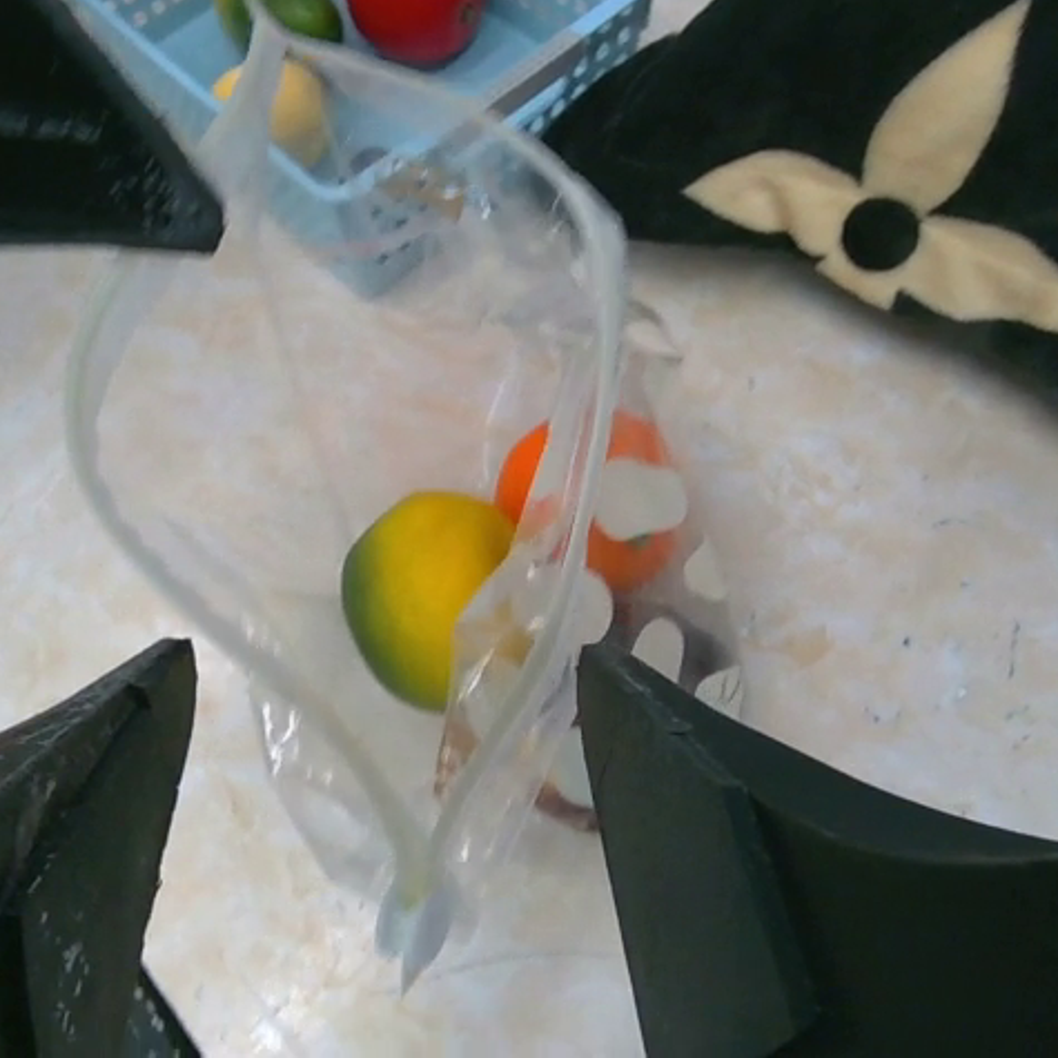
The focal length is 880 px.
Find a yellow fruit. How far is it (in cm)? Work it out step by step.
Location: (413, 573)
Endpoints: (377, 678), (452, 493)
Size in pixels = √((452 - 377)² + (678 - 493)²) = 200 px
Physical size ≈ 6.6 cm
Distance from the camera = focal length · physical size / size in pixels = 880 · 6.6 / 200 = 29.0 cm
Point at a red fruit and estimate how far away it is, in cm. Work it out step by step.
Location: (417, 27)
Endpoints: (359, 28), (477, 28)
Size in pixels = 477 - 359 = 118 px
Physical size ≈ 6.8 cm
Distance from the camera = focal length · physical size / size in pixels = 880 · 6.8 / 118 = 50.7 cm
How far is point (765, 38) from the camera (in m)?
0.332
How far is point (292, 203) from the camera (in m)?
0.423
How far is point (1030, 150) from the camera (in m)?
0.298
